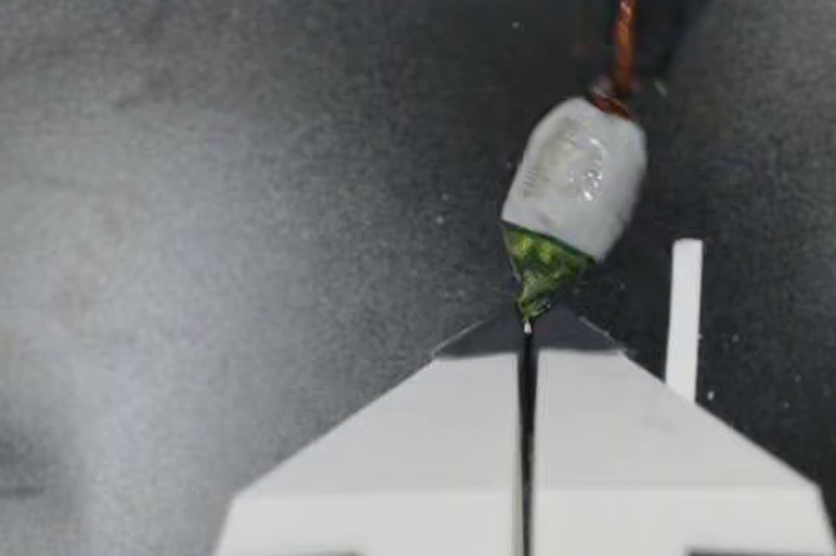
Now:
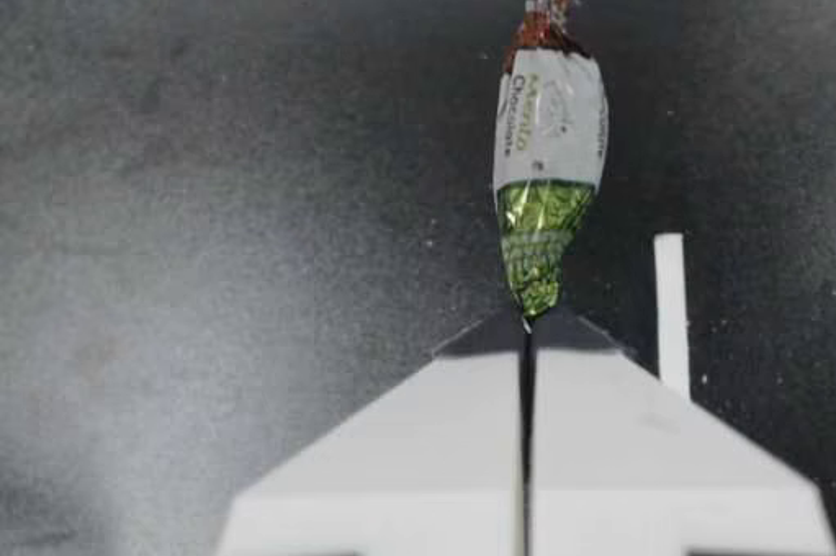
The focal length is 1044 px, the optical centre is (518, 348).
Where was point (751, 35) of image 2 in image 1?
[796, 36]
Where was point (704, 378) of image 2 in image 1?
[710, 393]
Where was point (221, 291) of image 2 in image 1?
[216, 247]
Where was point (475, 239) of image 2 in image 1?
[488, 221]
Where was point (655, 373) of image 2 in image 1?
[660, 377]
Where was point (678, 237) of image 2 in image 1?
[698, 245]
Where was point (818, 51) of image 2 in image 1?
out of view
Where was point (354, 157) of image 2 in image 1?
[368, 118]
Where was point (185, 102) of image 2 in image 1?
[191, 35]
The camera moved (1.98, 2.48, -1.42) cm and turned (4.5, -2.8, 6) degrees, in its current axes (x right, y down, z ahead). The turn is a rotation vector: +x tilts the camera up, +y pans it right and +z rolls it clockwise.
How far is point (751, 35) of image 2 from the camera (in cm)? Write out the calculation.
Match in image 1: (796, 36)
Lens distortion: small
Without the rotation = (796, 36) rotated by (-4.5, 2.8, -6) degrees = (815, 90)
Parallax in x = 815 - 751 = 64 px
Pixels from centre = 815 - 518 = 297 px
Depth = (focal length × move right - pixels from centre × move ahead) / parallax = (1044 × 1.98 - 297 × (-1.42)) / 64 = (2067.12 - (-421.74)) / 64 = 2488.86 / 64 = 38.9 cm
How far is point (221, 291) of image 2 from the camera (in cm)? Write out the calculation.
Match in image 1: (216, 247)
Lens distortion: small
Without the rotation = (216, 247) rotated by (-4.5, 2.8, -6) degrees = (267, 359)
Parallax in y = 359 - 291 = 68 px
Pixels from centre = 359 - 348 = 11 px
Depth = (focal length × move down - pixels from centre × move ahead) / parallax = (1044 × 2.48 - 11 × (-1.42)) / 68 = (2589.12 - (-15.62)) / 68 = 2604.74 / 68 = 38.3 cm
